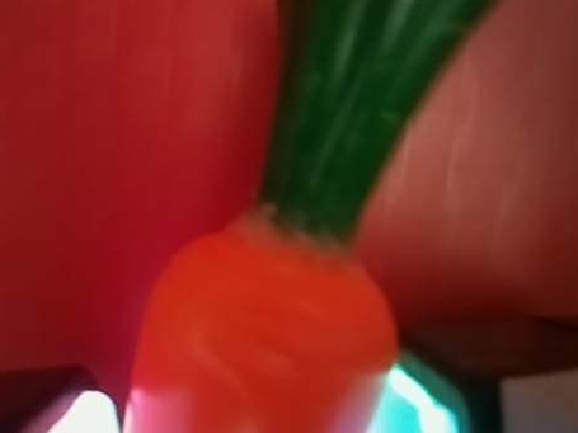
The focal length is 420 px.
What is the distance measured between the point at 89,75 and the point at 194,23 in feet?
0.06

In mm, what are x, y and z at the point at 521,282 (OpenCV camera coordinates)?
(43, 12, 80)

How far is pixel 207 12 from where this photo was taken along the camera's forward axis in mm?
67

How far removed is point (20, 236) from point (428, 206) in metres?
0.07

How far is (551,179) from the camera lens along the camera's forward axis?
7.8 cm

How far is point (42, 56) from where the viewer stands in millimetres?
65

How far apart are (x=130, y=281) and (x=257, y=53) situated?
0.04 metres

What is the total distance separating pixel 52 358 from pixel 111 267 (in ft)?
0.07

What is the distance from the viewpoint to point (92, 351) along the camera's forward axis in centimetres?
7.2

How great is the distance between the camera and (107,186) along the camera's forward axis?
0.07 meters

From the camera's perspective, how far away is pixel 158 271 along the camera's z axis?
0.07m

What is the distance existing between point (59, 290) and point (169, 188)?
28 mm

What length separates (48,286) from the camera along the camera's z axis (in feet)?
0.23

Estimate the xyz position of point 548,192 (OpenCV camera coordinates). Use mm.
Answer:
(47, -4, 78)

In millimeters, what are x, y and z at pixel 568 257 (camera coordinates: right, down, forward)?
(52, 7, 80)

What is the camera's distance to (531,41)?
0.07 metres

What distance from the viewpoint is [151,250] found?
2.80 inches

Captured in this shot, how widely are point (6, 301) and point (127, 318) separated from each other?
2.3 centimetres
